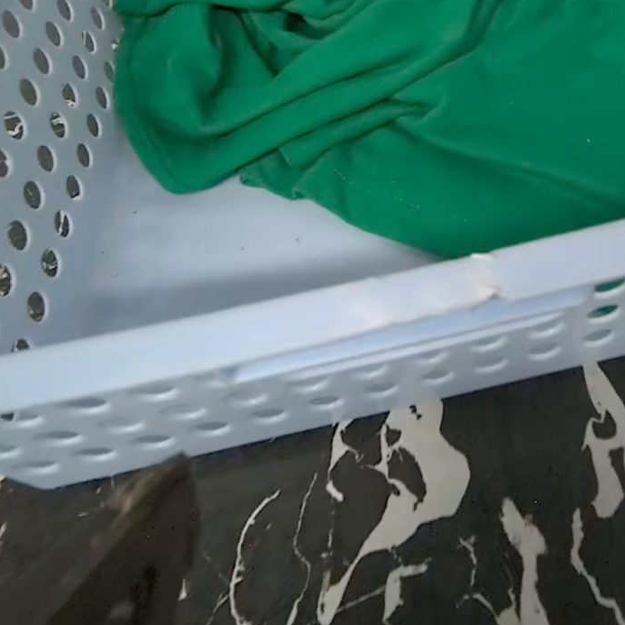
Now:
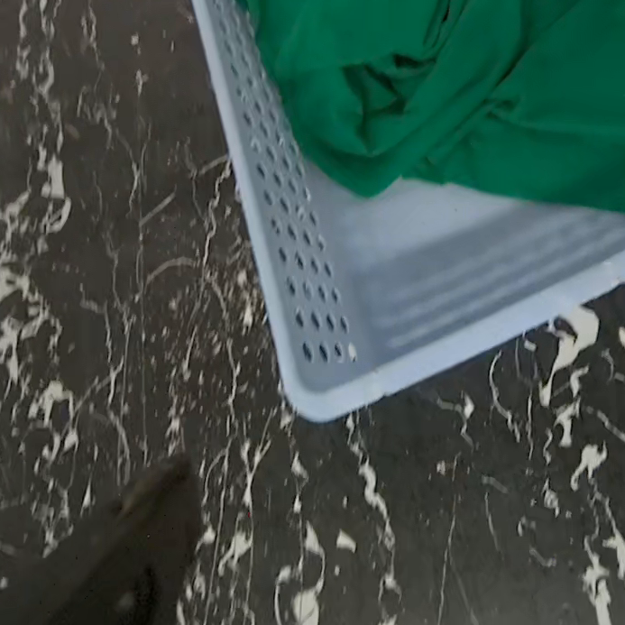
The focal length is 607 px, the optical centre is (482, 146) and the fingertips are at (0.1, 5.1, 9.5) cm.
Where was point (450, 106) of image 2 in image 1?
[337, 89]
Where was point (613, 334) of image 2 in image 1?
[491, 507]
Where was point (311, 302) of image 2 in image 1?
out of view
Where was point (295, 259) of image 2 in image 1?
out of view
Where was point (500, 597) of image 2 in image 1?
out of view
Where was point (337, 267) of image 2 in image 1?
[78, 272]
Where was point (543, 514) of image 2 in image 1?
out of view
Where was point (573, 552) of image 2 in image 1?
out of view
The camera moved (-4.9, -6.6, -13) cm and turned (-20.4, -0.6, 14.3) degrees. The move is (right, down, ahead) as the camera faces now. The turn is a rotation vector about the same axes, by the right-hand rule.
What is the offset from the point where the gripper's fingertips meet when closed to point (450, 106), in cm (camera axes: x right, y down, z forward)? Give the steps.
Match in image 1: (337, 89)
Lens distortion: small
Without the rotation = (337, 89) rotated by (20.4, 0.6, -14.3) degrees = (292, -101)
Shift in y = -101 − 106 = -207 px
Pixels from centre = -101 − 146 = -247 px
Depth = (focal length × move down − pixels from centre × move ahead) ÷ shift = (607 × (-6.6) − (-247) × (-13)) ÷ (-207) = (-4006.2 − 3211) ÷ (-207) = -7217.2 ÷ (-207) = 34.9 cm
Right of the camera ≈ -1.8 cm
Down from the camera ≈ -2.1 cm
From the fingertips = (right, down, depth) − fingertips = (-1.8, -2.1, 34.9) − (0.1, 5.1, 9.5) = (-1.9, -7.2, 25.4) cm
If I closed now, would that point be between the fingertips? no
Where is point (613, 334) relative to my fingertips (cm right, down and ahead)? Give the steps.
Match in image 1: (491, 507)
Lens distortion: small
Without the rotation = (491, 507) rotated by (20.4, 0.6, -14.3) degrees = (549, 247)
Shift in y = 247 − 334 = -87 px
Pixels from centre = 247 − 146 = 101 px
Depth = (focal length × move down − pixels from centre × move ahead) ÷ shift = (607 × (-6.6) − 101 × (-13)) ÷ (-87) = (-4006.2 − (-1313)) ÷ (-87) = -2693.2 ÷ (-87) = 31.0 cm
Right of the camera ≈ 6.7 cm
Down from the camera ≈ 8.9 cm
From the fingertips = (right, down, depth) − fingertips = (6.7, 8.9, 31.0) − (0.1, 5.1, 9.5) = (6.6, 3.8, 21.5) cm
If I closed now, would that point be between the fingertips? no
